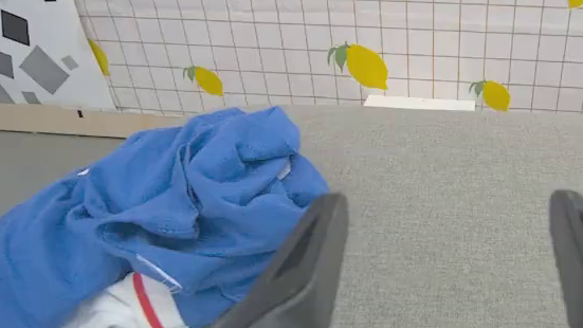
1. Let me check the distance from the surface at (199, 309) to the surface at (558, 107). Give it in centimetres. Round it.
86 centimetres.
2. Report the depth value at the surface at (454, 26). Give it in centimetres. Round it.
90 centimetres.
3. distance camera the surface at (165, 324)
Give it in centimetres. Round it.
28 centimetres.
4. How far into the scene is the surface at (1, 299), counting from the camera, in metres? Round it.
0.29 metres.
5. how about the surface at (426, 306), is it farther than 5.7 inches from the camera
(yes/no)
Yes.
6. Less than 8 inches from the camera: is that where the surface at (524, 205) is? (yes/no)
No.
